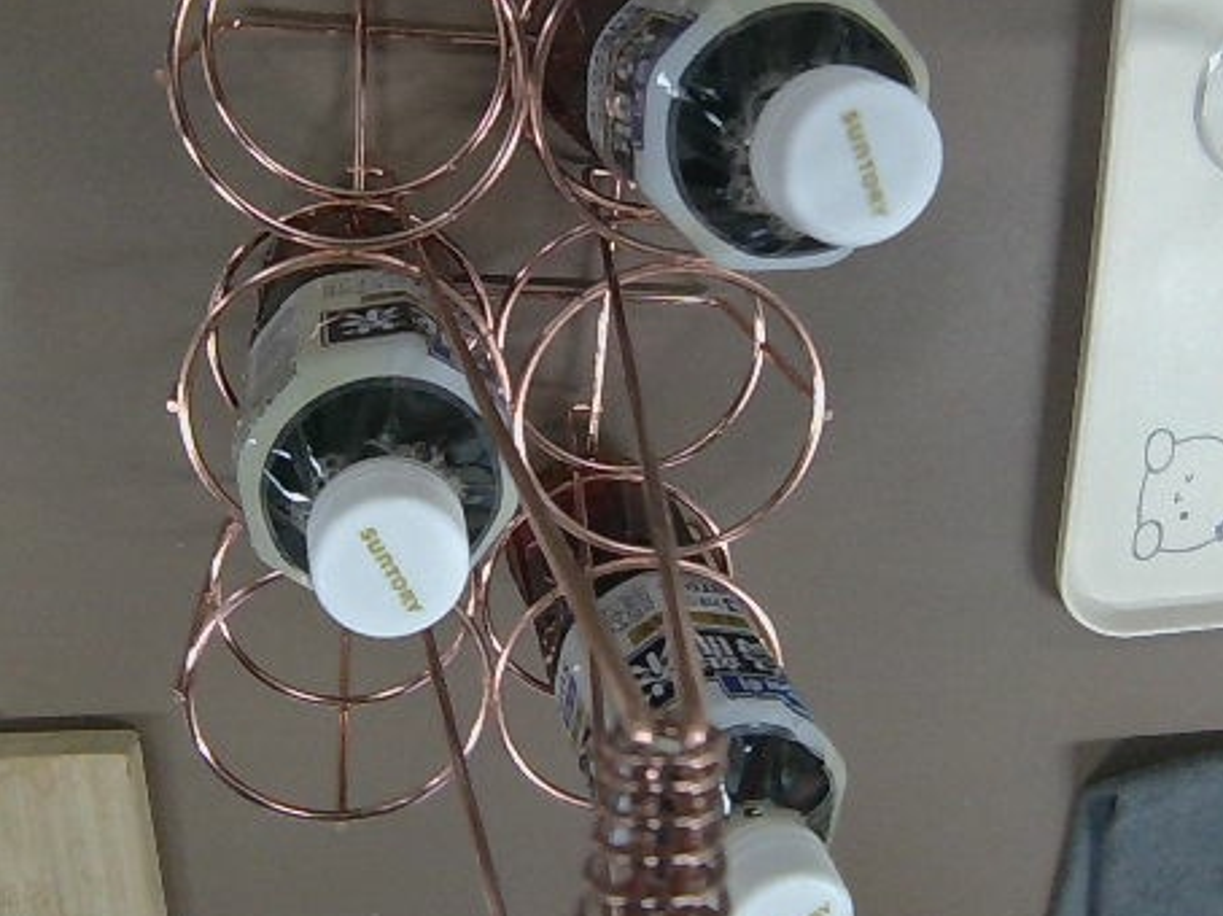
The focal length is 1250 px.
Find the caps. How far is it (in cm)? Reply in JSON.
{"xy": [844, 154], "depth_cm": 23.8}
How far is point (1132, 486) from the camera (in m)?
0.500
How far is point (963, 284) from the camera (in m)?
0.462
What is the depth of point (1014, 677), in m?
0.531
